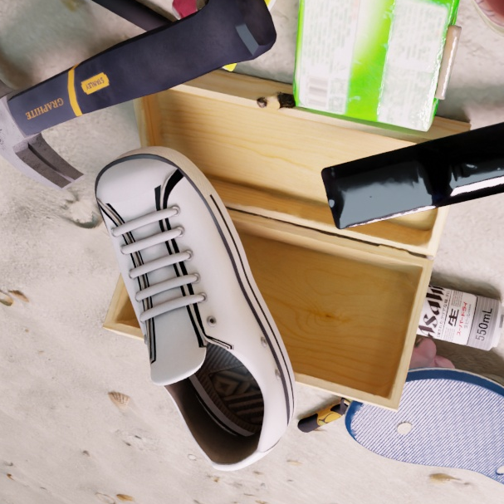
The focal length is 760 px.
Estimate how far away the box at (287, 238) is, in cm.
60.4
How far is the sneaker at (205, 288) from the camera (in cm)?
54.0
